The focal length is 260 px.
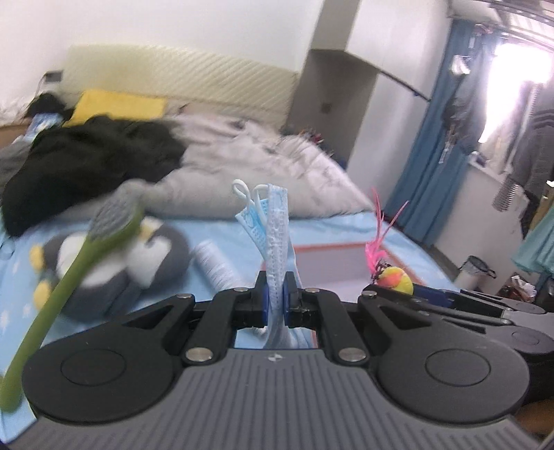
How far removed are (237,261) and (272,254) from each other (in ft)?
1.544

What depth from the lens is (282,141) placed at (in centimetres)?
139.4

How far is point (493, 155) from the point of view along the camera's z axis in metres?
1.143

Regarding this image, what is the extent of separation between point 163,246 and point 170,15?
6.015 ft

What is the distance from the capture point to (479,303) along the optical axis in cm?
14.4

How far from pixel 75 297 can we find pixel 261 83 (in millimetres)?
1903

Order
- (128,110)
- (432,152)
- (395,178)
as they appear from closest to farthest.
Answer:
1. (128,110)
2. (432,152)
3. (395,178)

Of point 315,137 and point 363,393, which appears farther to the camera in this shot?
point 315,137

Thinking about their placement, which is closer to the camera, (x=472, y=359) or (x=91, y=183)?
(x=472, y=359)

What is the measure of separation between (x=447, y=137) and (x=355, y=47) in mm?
953

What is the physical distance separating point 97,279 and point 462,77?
2253mm

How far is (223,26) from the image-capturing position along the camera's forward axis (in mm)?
1509

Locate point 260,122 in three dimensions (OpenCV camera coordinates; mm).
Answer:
(-127, -724, 1892)

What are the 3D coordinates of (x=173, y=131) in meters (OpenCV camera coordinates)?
(-0.418, -0.348, 0.950)

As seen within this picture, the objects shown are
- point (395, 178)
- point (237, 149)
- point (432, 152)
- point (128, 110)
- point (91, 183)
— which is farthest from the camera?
point (395, 178)

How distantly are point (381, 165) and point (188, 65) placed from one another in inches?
70.34

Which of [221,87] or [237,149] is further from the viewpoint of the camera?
[221,87]

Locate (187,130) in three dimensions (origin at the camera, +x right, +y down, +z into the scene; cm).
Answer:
(-37.5, -36.6, 100.4)

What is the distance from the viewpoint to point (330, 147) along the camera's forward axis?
2.171 m

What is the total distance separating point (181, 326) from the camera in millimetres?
77

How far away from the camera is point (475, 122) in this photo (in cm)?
105.3

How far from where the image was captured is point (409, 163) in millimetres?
2235

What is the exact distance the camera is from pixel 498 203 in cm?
116.6
